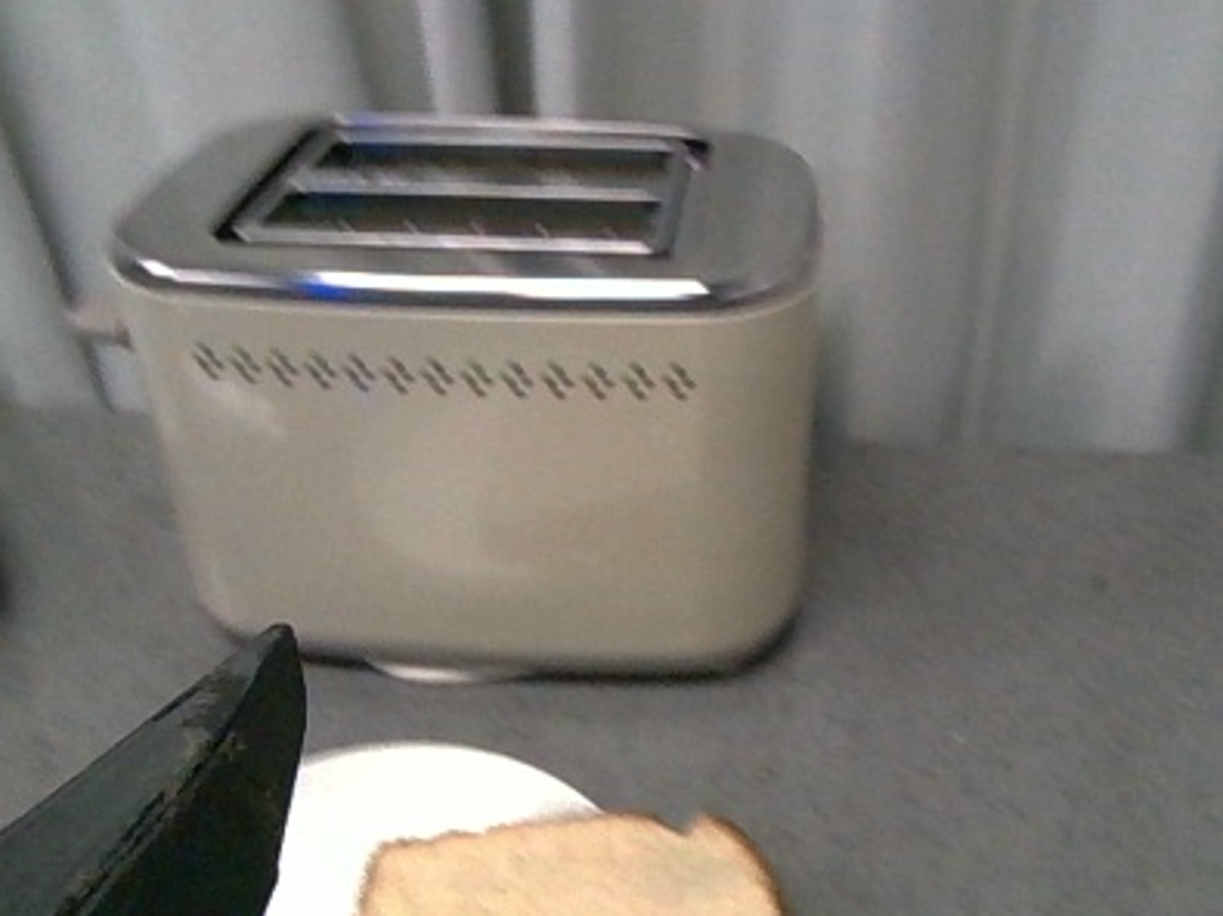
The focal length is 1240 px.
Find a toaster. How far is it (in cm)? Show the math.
Position in the image: (478, 366)
Opposite edges: (146, 385), (811, 403)
Apparent size = √((811 − 146)² + (403 − 385)²) = 665 px
Physical size ≈ 23.6 cm
Distance = focal length × physical size ÷ apparent size = 1240 × 23.6 ÷ 665 = 44.0 cm
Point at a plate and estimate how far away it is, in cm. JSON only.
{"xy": [360, 799], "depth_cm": 43.4}
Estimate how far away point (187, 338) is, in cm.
41.5
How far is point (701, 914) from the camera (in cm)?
36.5
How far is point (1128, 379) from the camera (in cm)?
62.8
